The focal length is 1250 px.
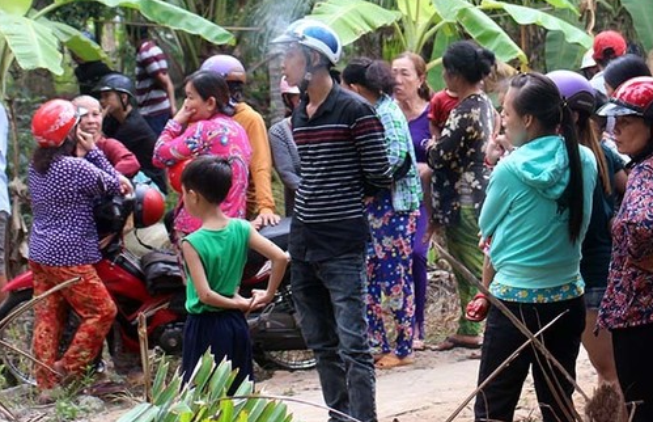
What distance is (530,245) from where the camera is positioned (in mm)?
4730

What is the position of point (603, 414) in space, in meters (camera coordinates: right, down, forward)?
(0.50, 0.37, 2.25)

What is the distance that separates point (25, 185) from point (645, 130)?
6203mm

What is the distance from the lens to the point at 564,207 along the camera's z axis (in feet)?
15.5

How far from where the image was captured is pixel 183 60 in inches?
473

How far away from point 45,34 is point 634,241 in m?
5.06

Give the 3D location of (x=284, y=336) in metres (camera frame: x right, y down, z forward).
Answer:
(-0.25, 0.74, 7.45)

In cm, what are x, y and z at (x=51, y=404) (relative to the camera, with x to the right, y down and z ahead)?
(-151, 106, 698)

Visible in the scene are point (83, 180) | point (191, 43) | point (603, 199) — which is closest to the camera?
point (603, 199)

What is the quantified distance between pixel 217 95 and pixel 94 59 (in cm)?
282

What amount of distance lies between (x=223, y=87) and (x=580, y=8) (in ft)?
17.1

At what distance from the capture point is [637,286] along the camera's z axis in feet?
15.3

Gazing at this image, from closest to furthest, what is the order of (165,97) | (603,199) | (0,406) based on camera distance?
1. (0,406)
2. (603,199)
3. (165,97)

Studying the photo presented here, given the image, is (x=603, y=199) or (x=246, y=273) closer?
(x=603, y=199)

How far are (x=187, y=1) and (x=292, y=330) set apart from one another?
16.9 ft

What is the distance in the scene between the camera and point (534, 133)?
4775mm

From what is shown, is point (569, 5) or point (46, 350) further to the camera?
point (569, 5)

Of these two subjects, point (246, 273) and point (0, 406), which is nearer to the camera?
point (0, 406)

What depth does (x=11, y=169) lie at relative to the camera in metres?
10.1

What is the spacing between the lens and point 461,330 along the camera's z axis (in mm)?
8242

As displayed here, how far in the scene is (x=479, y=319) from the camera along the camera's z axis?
505cm

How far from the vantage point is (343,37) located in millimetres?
9066

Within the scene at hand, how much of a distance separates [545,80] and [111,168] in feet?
10.7
